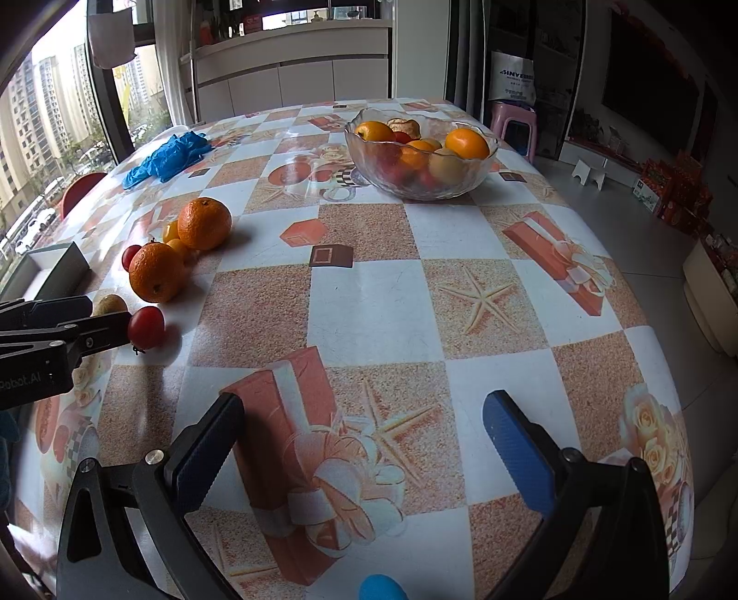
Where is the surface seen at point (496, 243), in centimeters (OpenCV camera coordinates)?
(9.2, -4.9, 17.3)

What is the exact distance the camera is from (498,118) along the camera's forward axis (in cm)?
113.1

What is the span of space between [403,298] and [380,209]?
0.285 ft

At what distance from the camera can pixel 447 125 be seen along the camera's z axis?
217 mm

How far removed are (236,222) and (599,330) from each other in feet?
0.854

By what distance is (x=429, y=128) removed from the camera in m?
0.224

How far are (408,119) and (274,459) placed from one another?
28.3 cm

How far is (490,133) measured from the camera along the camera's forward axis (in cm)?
32.1

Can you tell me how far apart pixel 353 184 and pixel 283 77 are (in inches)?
57.11

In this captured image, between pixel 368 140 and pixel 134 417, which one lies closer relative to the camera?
pixel 134 417

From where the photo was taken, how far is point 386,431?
0.347 feet

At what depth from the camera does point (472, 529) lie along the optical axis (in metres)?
0.079

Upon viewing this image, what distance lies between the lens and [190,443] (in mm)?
70

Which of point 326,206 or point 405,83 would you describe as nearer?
point 326,206

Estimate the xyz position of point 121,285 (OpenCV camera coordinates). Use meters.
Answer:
(-0.186, -0.023, 0.160)

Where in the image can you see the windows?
[56,153]

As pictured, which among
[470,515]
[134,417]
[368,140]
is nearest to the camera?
[470,515]

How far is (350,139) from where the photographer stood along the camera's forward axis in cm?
18.1
